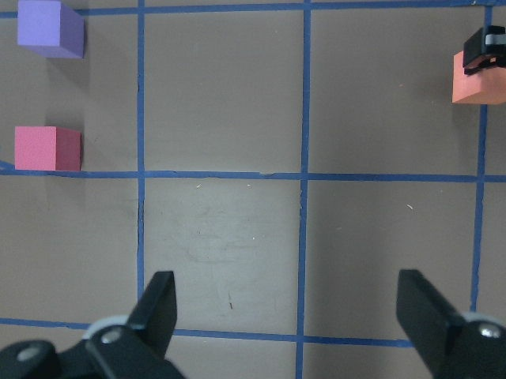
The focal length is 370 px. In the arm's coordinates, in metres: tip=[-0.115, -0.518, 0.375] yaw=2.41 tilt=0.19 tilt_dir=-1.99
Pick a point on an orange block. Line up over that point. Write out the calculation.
Orange block: pixel (484, 87)
Spot straight below the gripper: (289, 209)
Offset right in the picture ≈ 0.222 m
Offset up in the picture ≈ 0.143 m
Picture right, in the arm's axes = (cos(yaw), sin(yaw)) = (cos(2.41), sin(2.41)) = (-0.744, 0.668)
Picture up, in the arm's axes = (-sin(yaw), cos(yaw)) = (-0.668, -0.744)
Move = offset right · picture right + offset up · picture up = 0.222 · (-0.744, 0.668) + 0.143 · (-0.668, -0.744) = (-0.261, 0.042) m
New position = tip + move = (-0.115, -0.518) + (-0.261, 0.042) = (-0.376, -0.476) m
Distance to move = √((-0.261)² + 0.042²) = 0.264 m
Already lined up (within 0.02 m)? 0.264 ≥ 0.02, so no
